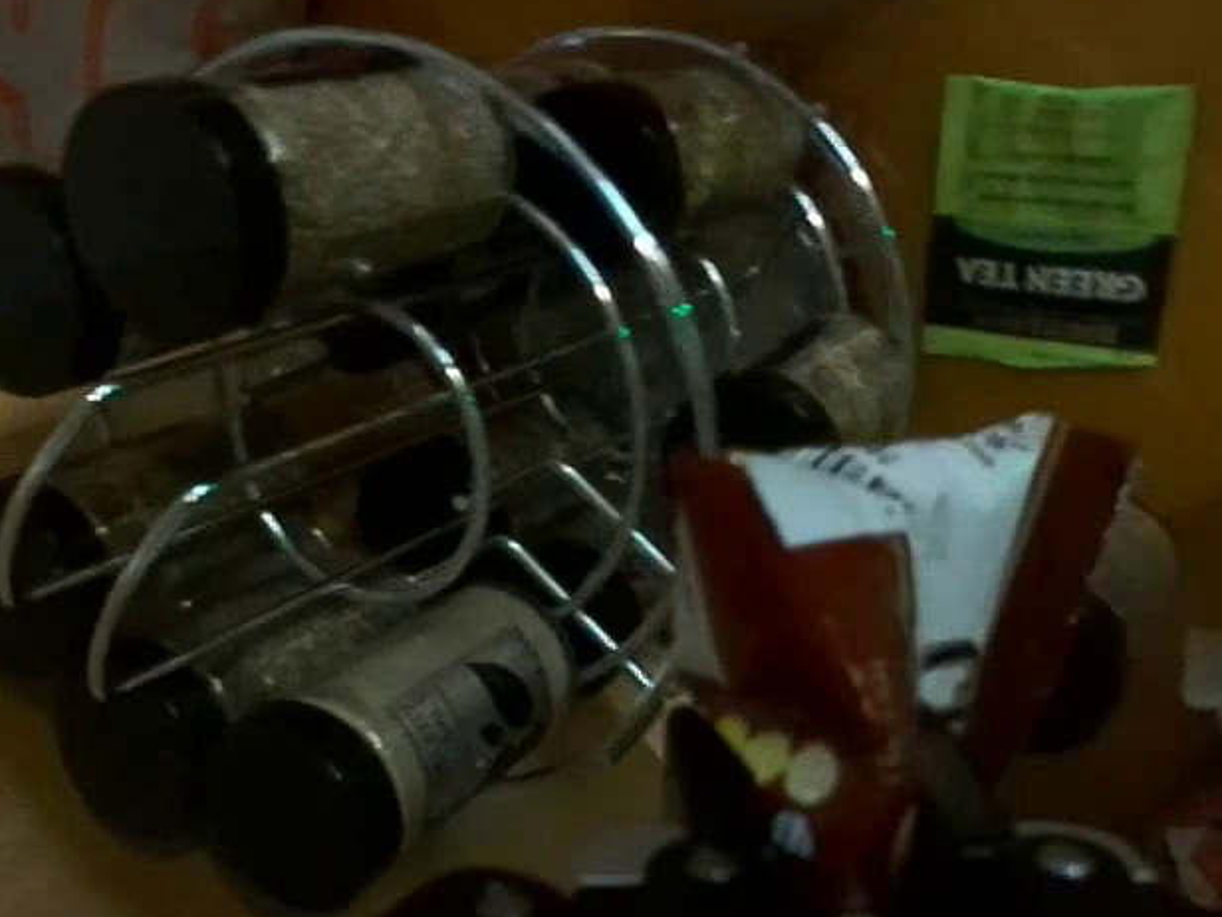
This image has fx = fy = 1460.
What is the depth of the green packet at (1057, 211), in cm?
39.1
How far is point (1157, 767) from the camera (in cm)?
42.9
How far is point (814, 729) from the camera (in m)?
0.141
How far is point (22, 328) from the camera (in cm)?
29.2
